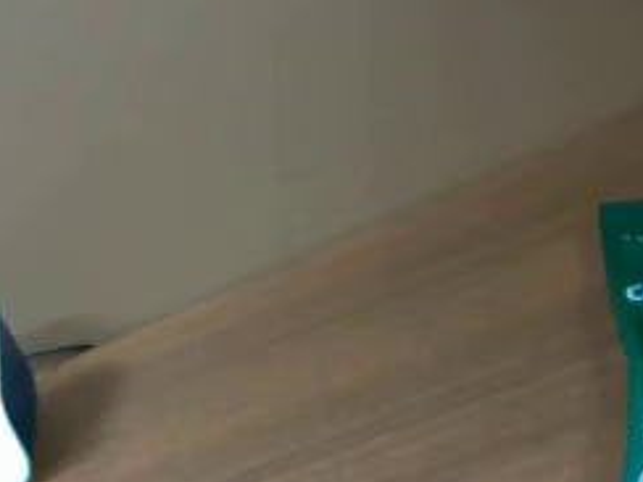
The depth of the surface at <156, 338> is 600 mm.
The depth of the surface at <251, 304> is 599 mm.
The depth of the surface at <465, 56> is 614 mm.
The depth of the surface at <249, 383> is 505 mm.
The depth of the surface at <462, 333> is 472 mm.
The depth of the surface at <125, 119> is 579 mm.
